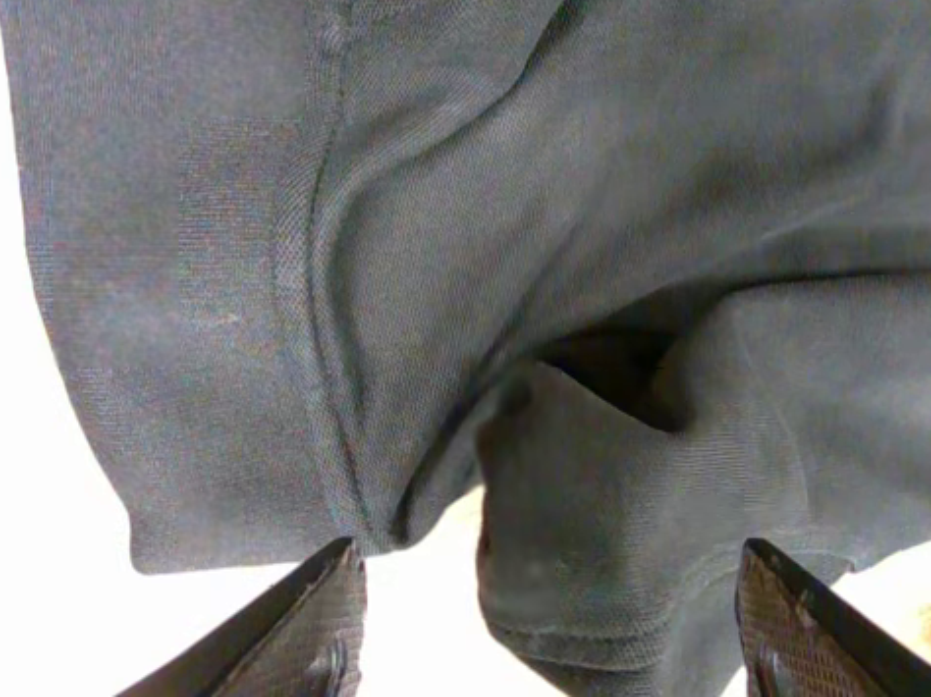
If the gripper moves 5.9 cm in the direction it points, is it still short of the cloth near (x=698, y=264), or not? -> yes
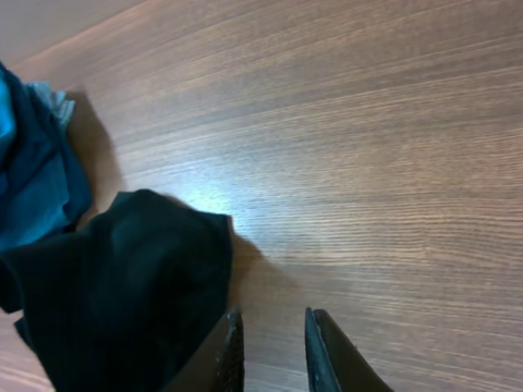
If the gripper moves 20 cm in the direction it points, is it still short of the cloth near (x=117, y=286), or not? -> no
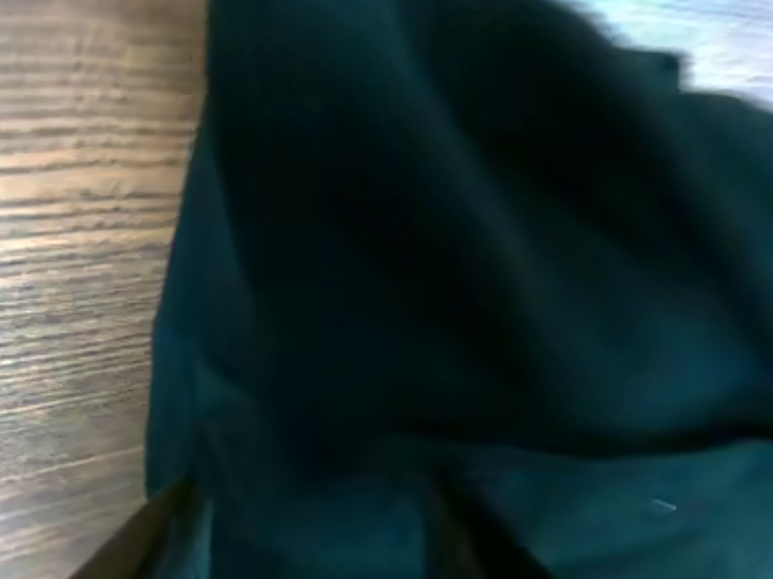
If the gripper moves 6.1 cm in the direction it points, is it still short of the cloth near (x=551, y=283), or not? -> yes
